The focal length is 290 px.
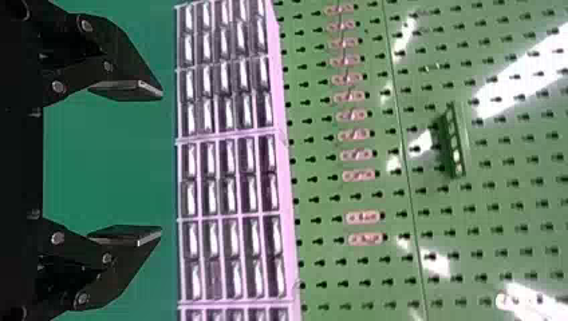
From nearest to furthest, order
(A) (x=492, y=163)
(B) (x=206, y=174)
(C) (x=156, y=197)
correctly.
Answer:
(C) (x=156, y=197) < (B) (x=206, y=174) < (A) (x=492, y=163)

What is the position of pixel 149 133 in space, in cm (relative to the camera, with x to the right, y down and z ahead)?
(-25.8, -5.7, 54.6)

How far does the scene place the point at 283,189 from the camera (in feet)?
2.02

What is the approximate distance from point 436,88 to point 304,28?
37.2cm

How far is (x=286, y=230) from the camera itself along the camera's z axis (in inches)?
23.19

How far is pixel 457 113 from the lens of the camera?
24.01 inches

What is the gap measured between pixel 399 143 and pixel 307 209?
0.27m

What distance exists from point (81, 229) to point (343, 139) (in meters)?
0.55

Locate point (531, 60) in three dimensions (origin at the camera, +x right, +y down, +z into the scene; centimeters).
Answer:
(58.1, -24.3, 67.6)

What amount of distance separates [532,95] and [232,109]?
68.9 centimetres

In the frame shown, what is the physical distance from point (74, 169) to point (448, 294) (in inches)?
29.41

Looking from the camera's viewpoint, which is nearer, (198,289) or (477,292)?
(198,289)

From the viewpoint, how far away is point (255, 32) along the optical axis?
598 mm

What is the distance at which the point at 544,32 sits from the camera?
0.68m

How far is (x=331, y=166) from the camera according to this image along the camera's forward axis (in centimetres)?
71.1

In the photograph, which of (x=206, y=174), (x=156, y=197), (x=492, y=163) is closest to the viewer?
(x=156, y=197)

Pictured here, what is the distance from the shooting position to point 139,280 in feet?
1.58

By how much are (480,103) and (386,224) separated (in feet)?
1.19

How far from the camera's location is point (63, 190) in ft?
1.23

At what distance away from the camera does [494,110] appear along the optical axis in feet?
2.21

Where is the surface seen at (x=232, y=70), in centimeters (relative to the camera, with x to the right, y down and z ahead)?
(-11.0, -19.4, 60.1)

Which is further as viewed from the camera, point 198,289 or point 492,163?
point 492,163
